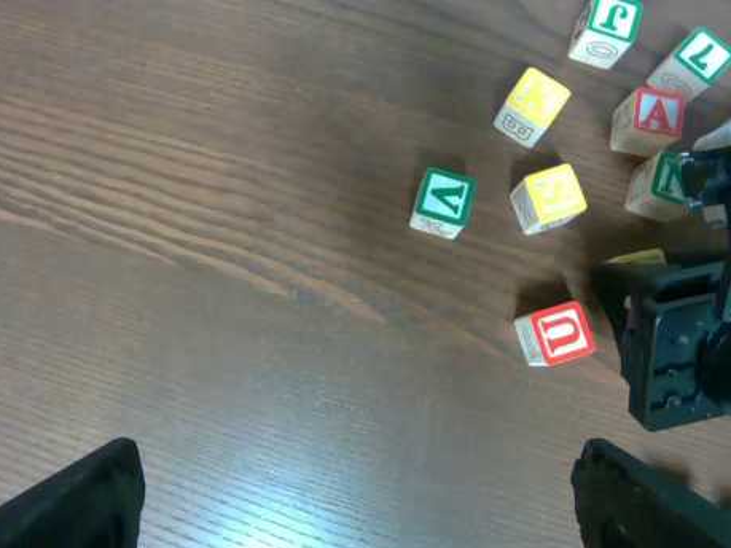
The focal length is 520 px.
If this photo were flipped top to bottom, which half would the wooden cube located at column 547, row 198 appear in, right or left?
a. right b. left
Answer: a
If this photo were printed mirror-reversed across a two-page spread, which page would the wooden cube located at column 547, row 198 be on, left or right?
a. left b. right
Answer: a
